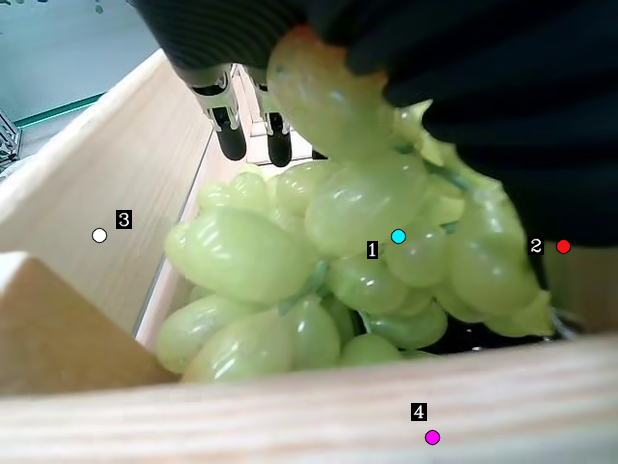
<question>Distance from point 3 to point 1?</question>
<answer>Around 116 millimetres.</answer>
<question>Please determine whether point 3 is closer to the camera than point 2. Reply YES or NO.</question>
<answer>NO</answer>
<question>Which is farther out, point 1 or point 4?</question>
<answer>The more distant is point 1.</answer>
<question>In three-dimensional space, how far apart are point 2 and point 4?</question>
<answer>That's roughly 47 millimetres.</answer>
